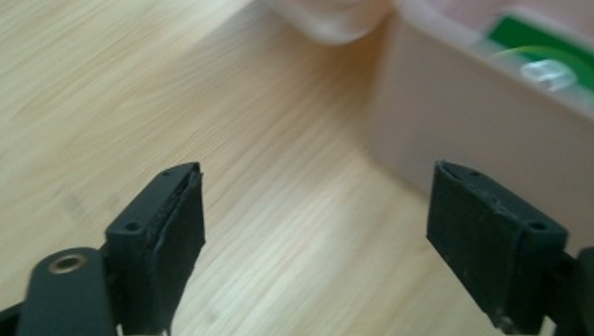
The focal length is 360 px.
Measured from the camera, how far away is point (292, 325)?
8.21 inches

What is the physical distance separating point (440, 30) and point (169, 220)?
13.5cm

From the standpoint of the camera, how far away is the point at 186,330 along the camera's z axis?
0.677ft

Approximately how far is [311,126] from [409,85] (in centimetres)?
9.6

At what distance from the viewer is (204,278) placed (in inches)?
8.62

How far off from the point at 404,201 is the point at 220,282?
130 millimetres

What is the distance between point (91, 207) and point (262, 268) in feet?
0.409

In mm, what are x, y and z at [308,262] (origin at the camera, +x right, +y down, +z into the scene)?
(7, 59, 225)

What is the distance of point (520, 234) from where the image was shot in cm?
7.1

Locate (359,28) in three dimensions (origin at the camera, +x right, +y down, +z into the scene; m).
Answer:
(0.034, -0.075, 0.195)

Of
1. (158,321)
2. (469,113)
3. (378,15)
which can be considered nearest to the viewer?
(158,321)

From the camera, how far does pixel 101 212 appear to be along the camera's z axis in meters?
0.236

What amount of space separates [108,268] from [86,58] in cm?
29.0

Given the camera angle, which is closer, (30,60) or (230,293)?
(230,293)

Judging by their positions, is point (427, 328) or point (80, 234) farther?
point (80, 234)

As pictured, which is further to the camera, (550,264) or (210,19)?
(210,19)

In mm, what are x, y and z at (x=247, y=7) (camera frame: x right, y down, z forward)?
(-45, -145, 321)

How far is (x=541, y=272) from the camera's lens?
0.235ft

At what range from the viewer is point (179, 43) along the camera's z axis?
0.991 ft

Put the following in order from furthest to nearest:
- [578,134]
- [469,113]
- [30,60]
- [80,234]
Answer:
[30,60]
[80,234]
[469,113]
[578,134]

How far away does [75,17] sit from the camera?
31.4cm

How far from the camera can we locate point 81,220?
234 millimetres

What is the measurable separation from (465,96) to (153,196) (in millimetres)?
144
